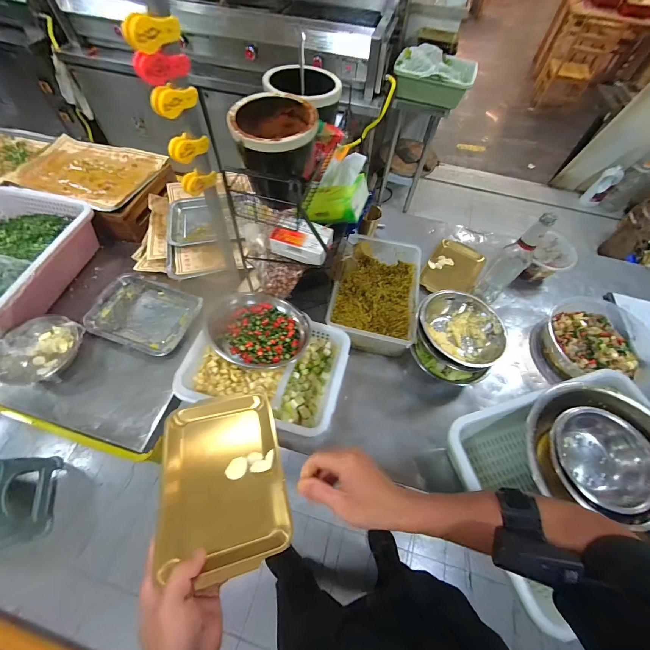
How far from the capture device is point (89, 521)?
1.132 meters

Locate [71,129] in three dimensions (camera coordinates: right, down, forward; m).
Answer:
(-1.500, -1.153, 1.785)

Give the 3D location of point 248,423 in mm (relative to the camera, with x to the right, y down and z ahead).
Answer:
(-110, 142, 437)

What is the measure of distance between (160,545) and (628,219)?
257.7 centimetres

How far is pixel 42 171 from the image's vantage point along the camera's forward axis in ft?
2.771

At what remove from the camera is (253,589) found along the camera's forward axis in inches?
39.73

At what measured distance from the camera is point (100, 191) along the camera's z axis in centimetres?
82.5

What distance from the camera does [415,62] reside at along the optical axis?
4.542 ft

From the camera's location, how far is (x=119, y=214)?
77.6cm

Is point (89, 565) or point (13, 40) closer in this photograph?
point (89, 565)

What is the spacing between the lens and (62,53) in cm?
149.0

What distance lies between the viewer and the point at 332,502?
32.4 cm

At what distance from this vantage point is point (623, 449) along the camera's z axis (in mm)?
537

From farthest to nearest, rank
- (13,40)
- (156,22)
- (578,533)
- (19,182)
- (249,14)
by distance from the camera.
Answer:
(13,40) → (249,14) → (19,182) → (156,22) → (578,533)

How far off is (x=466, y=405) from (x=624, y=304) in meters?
0.509

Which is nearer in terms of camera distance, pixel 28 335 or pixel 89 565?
pixel 28 335

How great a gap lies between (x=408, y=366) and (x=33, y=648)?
1417 mm

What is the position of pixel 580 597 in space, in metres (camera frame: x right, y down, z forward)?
(0.223, 0.238, 0.264)

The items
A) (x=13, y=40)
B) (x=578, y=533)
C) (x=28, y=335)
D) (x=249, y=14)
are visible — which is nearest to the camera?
(x=578, y=533)

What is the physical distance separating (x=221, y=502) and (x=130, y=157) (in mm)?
989

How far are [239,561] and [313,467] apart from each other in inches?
4.65

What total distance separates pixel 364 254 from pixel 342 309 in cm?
18.4

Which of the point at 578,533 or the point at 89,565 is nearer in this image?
the point at 578,533
